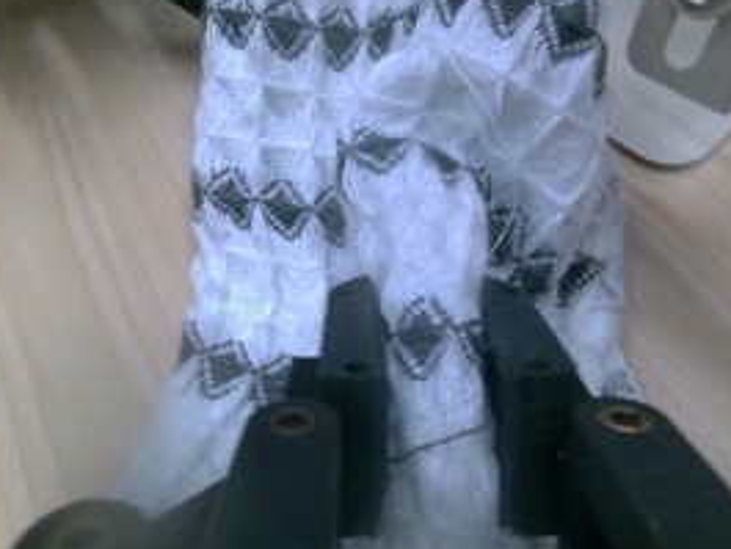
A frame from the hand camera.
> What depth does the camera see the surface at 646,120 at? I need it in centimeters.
I'd estimate 14.0 centimeters.
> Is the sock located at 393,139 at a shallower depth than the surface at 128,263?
yep
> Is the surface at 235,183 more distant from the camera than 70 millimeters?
yep
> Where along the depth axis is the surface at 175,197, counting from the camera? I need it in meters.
About 0.145 meters from the camera.
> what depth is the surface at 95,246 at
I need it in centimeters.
Around 14.0 centimeters.
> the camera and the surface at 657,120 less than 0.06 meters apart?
nope
